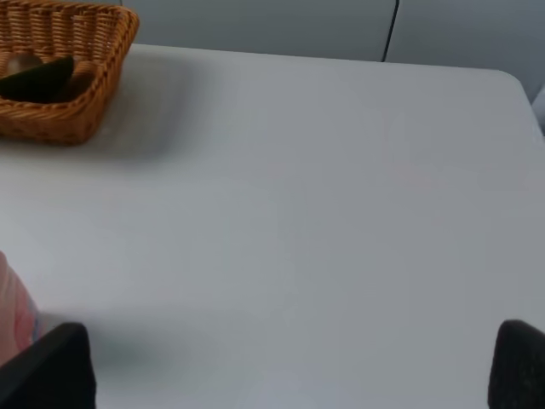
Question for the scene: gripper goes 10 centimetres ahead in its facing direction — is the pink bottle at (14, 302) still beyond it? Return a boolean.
true
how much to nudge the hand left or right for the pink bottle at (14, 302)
About 17.4 centimetres to the left.
